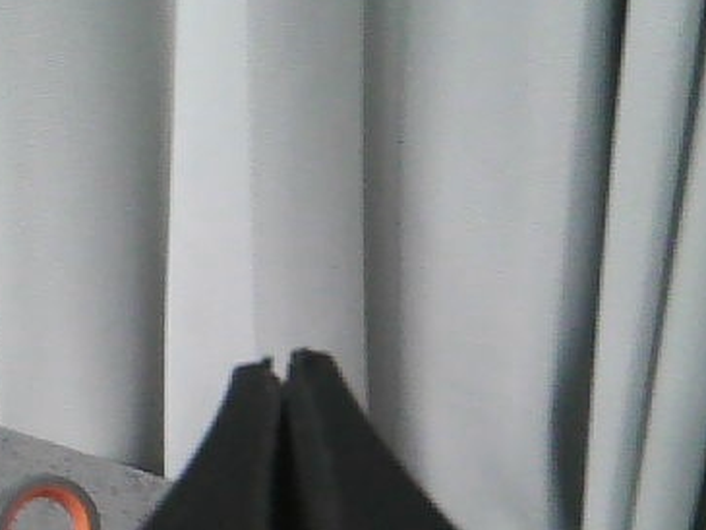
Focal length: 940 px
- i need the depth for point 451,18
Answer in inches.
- 17.9 inches.
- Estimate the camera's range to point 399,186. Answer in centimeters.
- 50.0 centimeters.
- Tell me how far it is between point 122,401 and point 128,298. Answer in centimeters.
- 7.0 centimeters.
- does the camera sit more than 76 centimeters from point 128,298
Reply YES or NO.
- NO.
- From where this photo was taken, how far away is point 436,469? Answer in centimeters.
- 56.7 centimeters.
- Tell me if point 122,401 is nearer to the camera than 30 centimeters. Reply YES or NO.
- NO.
